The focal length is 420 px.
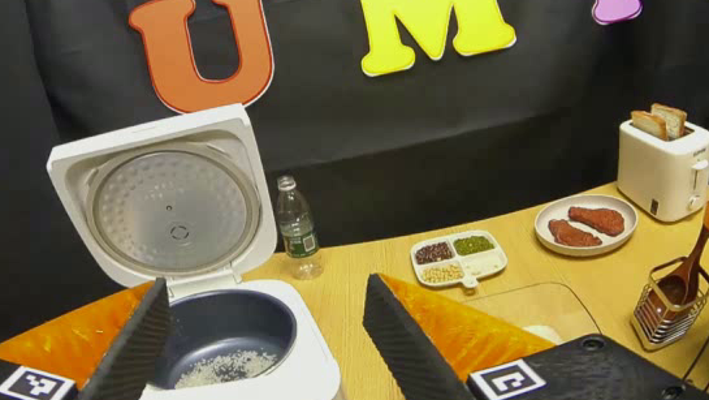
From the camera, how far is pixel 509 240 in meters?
0.675

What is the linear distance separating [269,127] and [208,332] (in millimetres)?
480

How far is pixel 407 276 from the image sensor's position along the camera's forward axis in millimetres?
656

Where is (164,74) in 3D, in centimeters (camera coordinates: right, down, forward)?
(-38.6, -27.9, 74.4)

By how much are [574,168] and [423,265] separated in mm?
503

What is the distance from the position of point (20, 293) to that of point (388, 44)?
0.956 m

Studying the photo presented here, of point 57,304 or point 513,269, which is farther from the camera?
point 57,304

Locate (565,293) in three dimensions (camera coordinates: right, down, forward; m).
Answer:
(0.287, 0.160, 0.505)

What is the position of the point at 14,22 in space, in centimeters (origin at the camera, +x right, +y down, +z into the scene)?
(-71.6, -38.5, 58.3)

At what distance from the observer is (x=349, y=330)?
555 millimetres

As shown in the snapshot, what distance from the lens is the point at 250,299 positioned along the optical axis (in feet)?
1.550

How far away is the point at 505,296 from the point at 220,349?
37.4 centimetres

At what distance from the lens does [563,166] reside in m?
0.883

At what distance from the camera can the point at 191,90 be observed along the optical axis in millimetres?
761

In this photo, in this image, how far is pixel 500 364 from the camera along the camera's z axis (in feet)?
0.316

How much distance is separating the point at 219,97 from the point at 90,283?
58.3 cm

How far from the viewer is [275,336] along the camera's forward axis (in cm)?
47.6

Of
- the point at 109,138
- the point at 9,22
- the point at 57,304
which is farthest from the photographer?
the point at 57,304

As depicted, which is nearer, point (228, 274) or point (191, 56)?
point (228, 274)

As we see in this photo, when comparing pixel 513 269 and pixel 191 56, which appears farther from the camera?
pixel 191 56

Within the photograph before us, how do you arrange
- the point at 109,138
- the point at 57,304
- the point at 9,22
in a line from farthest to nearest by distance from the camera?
the point at 57,304
the point at 9,22
the point at 109,138

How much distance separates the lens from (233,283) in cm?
49.9

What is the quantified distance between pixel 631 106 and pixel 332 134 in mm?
710
